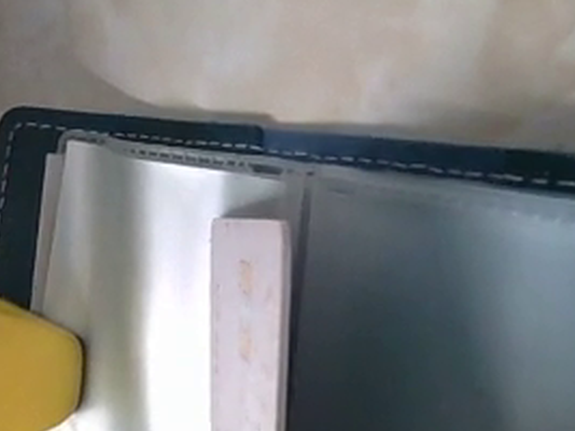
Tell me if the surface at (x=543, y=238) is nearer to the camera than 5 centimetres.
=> no
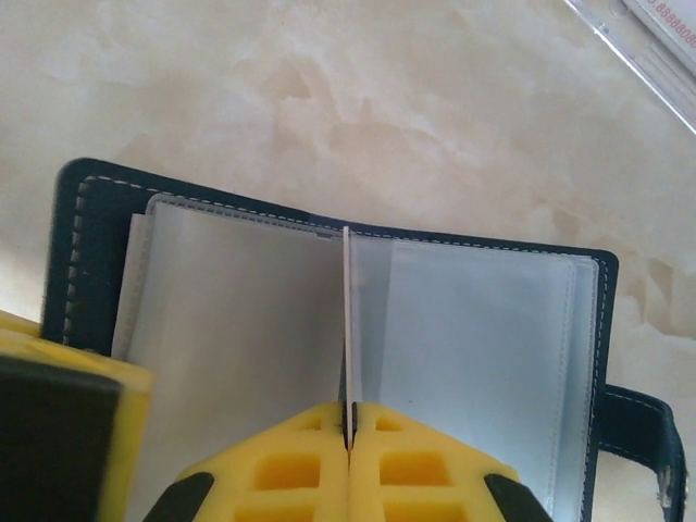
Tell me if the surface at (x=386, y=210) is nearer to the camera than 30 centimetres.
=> yes
